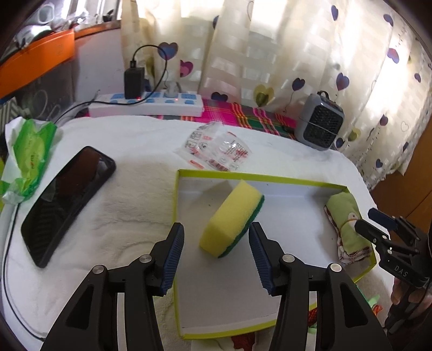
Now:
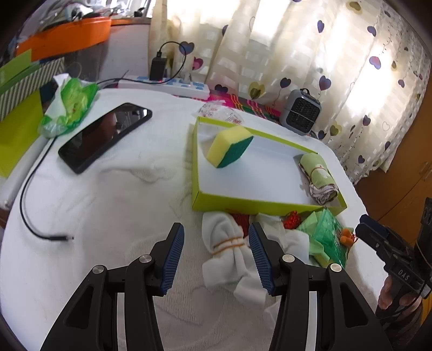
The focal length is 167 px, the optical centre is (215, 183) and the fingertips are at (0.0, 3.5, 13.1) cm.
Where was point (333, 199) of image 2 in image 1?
[364, 259]
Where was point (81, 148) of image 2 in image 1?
[41, 226]
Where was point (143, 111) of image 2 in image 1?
[102, 163]
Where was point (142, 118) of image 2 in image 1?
[105, 172]
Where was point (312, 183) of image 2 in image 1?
[342, 241]
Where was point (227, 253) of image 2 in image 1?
out of view
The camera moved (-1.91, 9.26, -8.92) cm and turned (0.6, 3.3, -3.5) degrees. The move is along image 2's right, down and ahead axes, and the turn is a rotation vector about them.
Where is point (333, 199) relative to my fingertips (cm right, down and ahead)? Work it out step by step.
In image 1: (364, 259)
Lens distortion: too large to triangulate
Estimated depth ≈ 24.3 cm
Right of the camera ≈ 21.3 cm
Down from the camera ≈ 2.9 cm
Offset = (right, down, depth) − fingertips = (21.3, 2.9, 24.3) − (0.0, 3.5, 13.1) = (21.3, -0.6, 11.2) cm
Between the fingers? no
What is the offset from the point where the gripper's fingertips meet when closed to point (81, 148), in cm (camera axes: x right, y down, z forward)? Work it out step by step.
In image 1: (41, 226)
Lens distortion: too large to triangulate
Estimated depth ≈ 17.4 cm
Right of the camera ≈ -18.9 cm
Down from the camera ≈ -5.0 cm
Offset = (right, down, depth) − fingertips = (-18.9, -5.0, 17.4) − (0.0, 3.5, 13.1) = (-18.9, -8.5, 4.3) cm
Between the fingers? no
